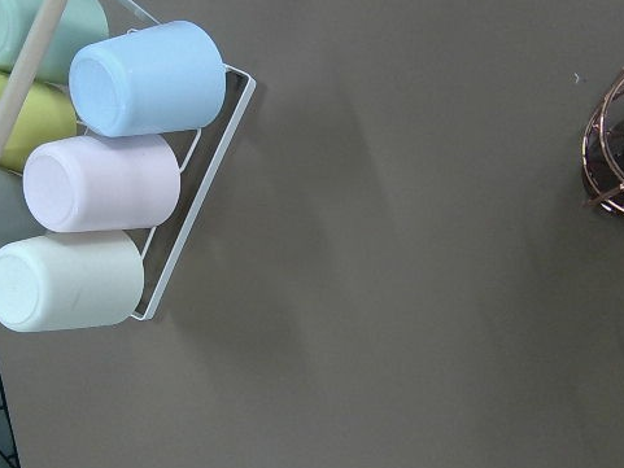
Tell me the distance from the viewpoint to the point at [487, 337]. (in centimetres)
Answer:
45.0 cm
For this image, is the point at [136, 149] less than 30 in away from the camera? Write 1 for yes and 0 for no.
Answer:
1
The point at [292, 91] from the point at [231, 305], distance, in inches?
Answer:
7.4 in
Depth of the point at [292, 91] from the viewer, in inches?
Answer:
20.0 in
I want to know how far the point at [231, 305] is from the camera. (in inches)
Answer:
19.9 in
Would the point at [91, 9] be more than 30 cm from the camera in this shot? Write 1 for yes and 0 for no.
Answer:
1
